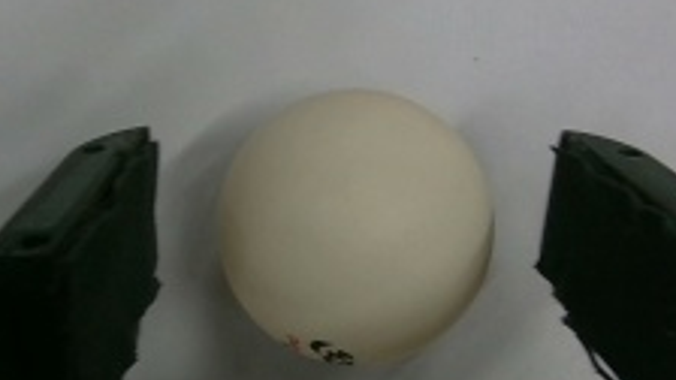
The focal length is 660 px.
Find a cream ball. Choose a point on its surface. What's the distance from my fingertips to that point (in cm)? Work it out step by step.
Where the fingertips would meet: pixel (348, 197), depth ~ 11.4 cm
Cream ball: pixel (354, 224), depth ~ 8.1 cm
Ahead = object depth - fingertip depth = 8.1 - 11.4 = -3.3 cm
Right of the fingertips ~ -0.2 cm
Down from the fingertips ~ 0.1 cm
Straight-line distance = sqrt(ahead**2 + right**2 + down**2) = sqrt((-3.3)**2 + (-0.2)**2 + 0.1**2) = 3.3 cm
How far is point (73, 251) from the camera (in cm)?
6.7
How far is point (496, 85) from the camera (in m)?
0.125
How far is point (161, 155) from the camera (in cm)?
11.8
